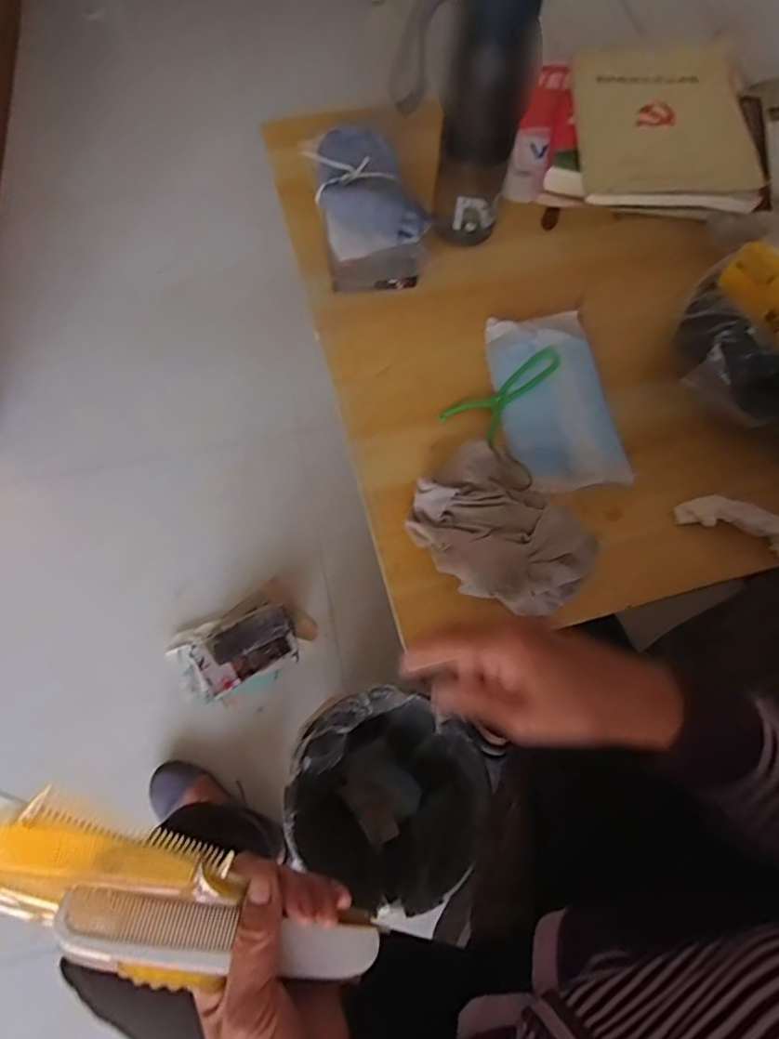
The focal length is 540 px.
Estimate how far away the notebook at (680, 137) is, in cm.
62.9
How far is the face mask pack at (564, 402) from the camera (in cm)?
52.6
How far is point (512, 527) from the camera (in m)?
0.440
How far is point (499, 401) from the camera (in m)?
0.520
